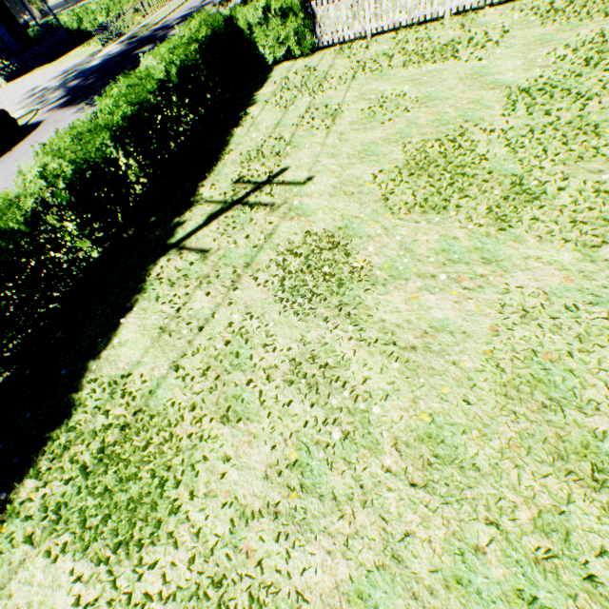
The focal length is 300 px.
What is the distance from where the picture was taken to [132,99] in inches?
292

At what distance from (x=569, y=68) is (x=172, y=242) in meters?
9.50

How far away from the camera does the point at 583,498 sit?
2783 mm

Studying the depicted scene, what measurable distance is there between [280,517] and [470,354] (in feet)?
9.65

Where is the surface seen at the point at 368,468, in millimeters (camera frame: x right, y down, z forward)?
(716, 1829, 3393)

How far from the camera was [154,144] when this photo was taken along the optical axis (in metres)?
7.84

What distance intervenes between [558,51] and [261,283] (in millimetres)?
8976

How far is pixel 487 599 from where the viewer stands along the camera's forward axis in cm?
262

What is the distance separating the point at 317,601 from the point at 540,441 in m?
2.72

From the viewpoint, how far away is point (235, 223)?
666 centimetres

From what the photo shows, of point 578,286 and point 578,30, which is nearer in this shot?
point 578,286

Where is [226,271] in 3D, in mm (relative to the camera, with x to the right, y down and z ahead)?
(-1486, -629, 5836)

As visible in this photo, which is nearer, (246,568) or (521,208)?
(246,568)

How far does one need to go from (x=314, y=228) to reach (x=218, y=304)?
2.30 m

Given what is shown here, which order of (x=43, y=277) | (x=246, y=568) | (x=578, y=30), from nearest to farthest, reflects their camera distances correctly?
(x=246, y=568) < (x=43, y=277) < (x=578, y=30)

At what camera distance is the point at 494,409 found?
3404 millimetres

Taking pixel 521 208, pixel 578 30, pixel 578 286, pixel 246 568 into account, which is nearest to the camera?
pixel 246 568

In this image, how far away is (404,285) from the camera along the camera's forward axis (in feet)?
15.2

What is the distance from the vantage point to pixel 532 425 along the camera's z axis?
3230 millimetres

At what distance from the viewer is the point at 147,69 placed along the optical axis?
870 cm

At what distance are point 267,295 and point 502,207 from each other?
407cm

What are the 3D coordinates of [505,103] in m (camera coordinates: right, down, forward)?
(4.30, -4.30, 6.50)

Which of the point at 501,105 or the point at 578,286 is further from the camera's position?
the point at 501,105
